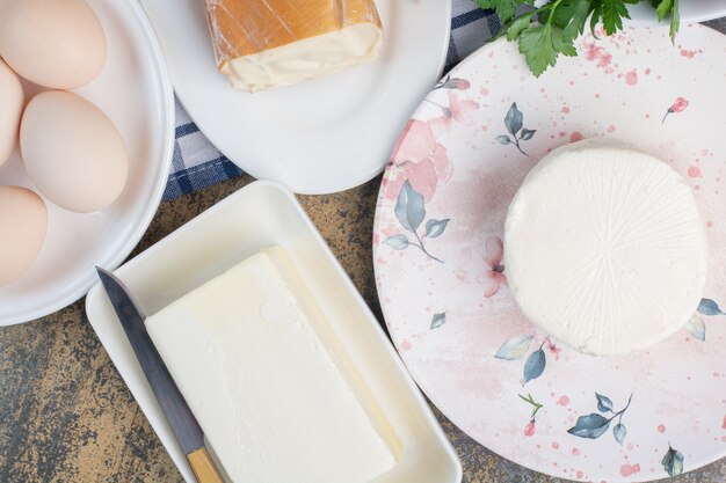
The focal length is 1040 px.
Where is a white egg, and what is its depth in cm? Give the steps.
Pixel: (72, 152)
Edges: (36, 95), (108, 205)
Span in pixels = √((108 − 36)² + (205 − 95)²) = 131 px
Physical span ≈ 5.7 cm
Depth = focal length × physical span / span in pixels = 1040 × 5.7 / 131 = 45.3 cm
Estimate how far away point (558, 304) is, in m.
0.465
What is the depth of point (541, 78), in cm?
48.3
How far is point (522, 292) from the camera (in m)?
0.466
